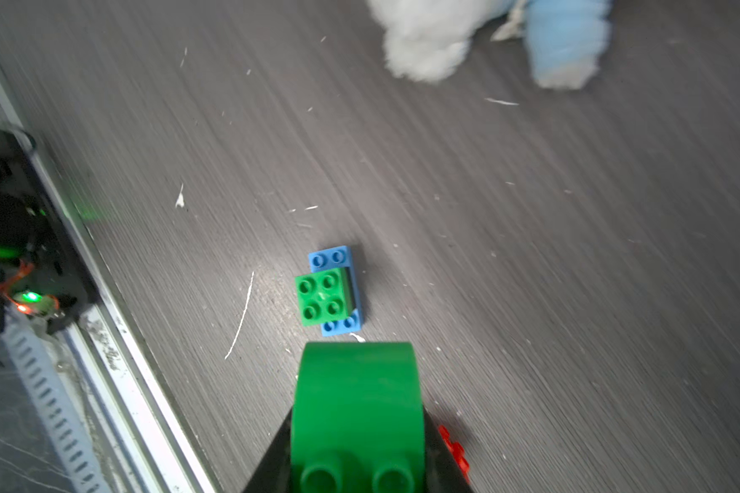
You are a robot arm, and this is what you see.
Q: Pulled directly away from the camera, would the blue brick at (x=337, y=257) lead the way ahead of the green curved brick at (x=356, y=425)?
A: Yes
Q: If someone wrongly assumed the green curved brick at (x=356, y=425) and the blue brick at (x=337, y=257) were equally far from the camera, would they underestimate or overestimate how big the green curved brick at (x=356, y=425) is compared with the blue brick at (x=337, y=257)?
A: Overestimate
